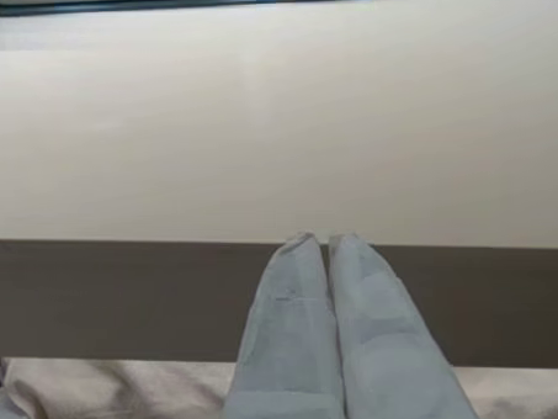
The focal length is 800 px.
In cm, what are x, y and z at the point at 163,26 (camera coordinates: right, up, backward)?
(-8.7, 13.5, -62.1)

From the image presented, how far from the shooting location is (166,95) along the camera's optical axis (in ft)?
1.771

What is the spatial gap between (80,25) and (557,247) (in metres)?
0.395

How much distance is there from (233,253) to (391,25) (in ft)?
0.896

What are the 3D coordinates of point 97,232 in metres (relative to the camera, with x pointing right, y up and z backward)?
(-0.096, -0.013, -0.426)

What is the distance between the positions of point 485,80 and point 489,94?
0.018 m

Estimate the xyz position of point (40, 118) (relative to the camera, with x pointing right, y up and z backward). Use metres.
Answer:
(-0.153, 0.057, -0.520)

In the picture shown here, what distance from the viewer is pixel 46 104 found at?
53.4 cm

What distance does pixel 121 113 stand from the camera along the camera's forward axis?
1.709ft

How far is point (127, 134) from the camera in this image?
50.2cm

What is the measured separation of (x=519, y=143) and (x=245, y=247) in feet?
0.603

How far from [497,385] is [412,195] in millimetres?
349

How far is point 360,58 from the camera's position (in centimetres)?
57.6

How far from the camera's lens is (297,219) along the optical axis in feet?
1.417

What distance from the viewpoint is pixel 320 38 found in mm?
601

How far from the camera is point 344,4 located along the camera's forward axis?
0.647 m

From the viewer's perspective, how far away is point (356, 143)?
491mm
